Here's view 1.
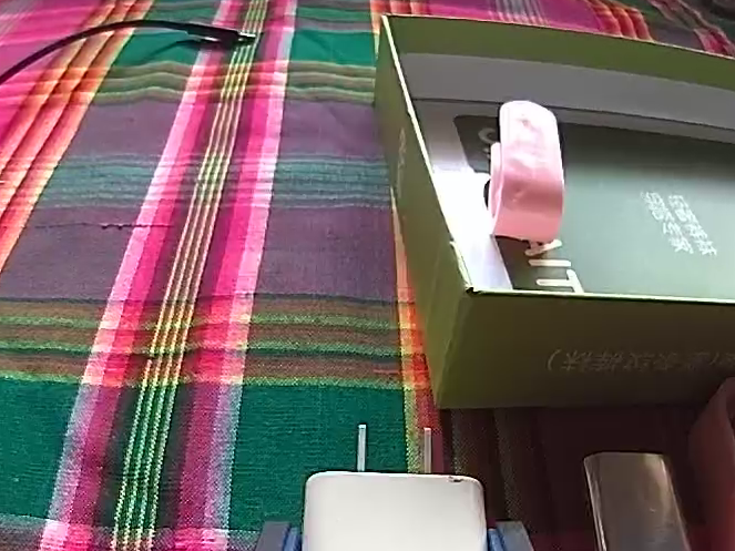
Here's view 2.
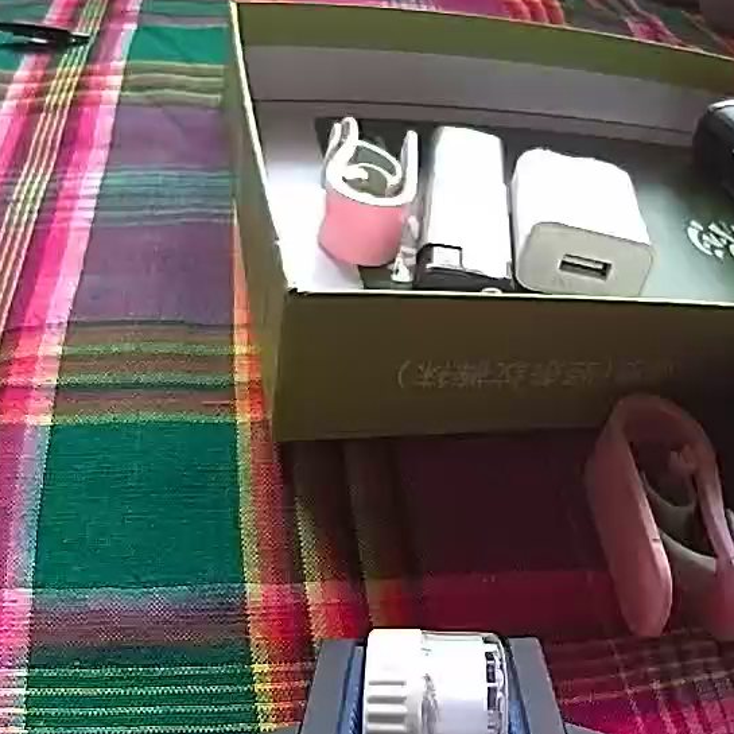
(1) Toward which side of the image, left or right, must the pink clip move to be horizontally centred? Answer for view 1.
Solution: Left.
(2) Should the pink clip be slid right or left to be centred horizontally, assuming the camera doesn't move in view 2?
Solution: Left.
